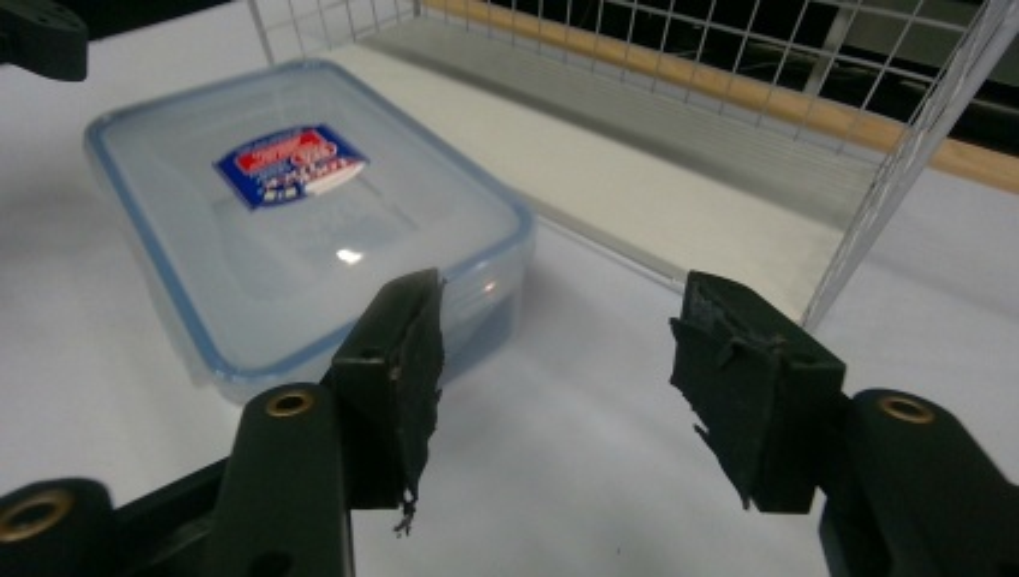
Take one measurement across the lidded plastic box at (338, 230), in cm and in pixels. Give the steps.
Real size ≈ 13.2 cm
Opposite edges: (148, 282), (503, 185)
Size in the image = √((503 - 148)² + (282 - 185)²) = 368 px
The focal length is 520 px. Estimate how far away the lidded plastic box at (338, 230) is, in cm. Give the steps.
Depth = focal length · real size / size in the image = 520 · 13.2 / 368 = 18.7 cm
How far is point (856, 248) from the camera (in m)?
0.213
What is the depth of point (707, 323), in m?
0.091
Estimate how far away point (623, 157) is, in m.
0.325
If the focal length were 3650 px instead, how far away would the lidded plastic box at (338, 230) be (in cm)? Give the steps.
Depth = focal length · real size / size in the image = 3650 · 13.2 / 368 = 130.9 cm
